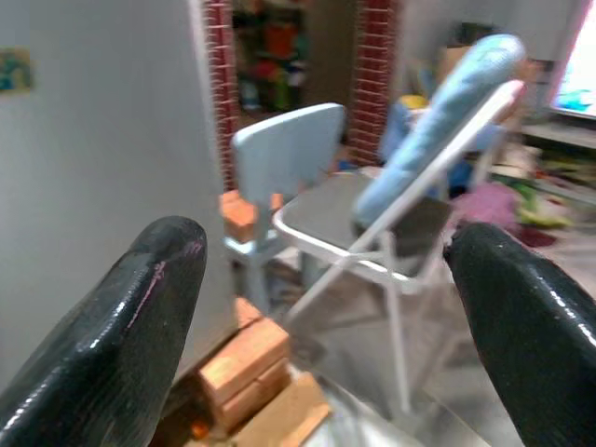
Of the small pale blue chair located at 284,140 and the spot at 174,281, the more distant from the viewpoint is the small pale blue chair located at 284,140.
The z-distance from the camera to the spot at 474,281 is 8.8cm.
